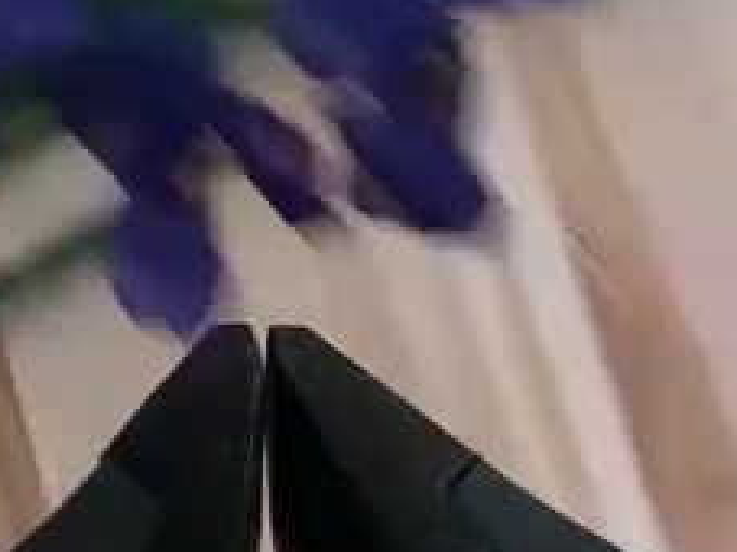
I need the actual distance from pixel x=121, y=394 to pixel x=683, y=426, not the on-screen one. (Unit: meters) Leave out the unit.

0.088

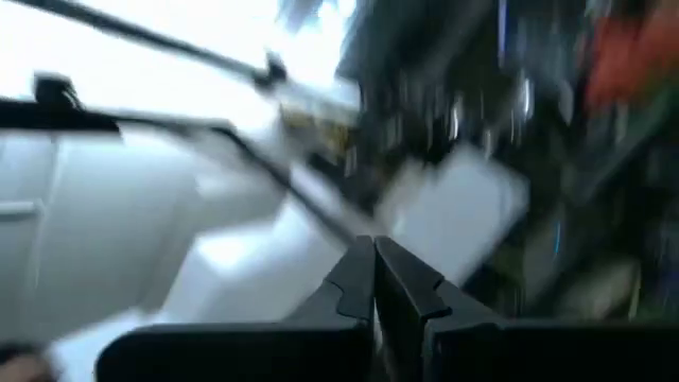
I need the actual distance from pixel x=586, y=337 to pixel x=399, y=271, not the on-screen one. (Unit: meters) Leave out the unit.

0.045

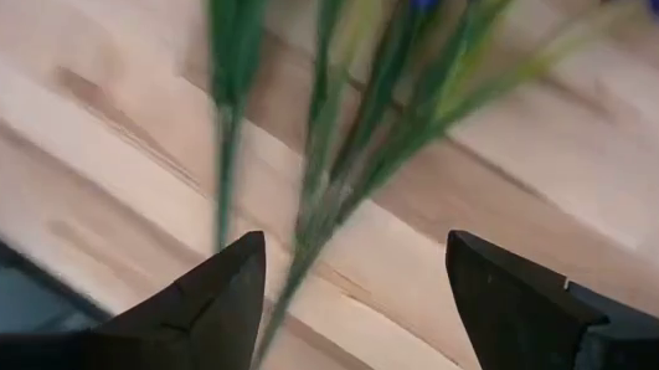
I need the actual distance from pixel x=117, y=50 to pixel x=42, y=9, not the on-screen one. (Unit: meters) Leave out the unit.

0.044

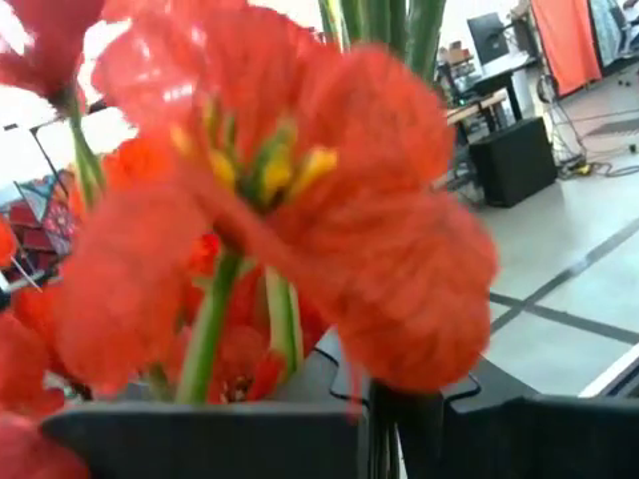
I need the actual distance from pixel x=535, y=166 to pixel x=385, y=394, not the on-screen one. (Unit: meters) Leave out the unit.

3.763

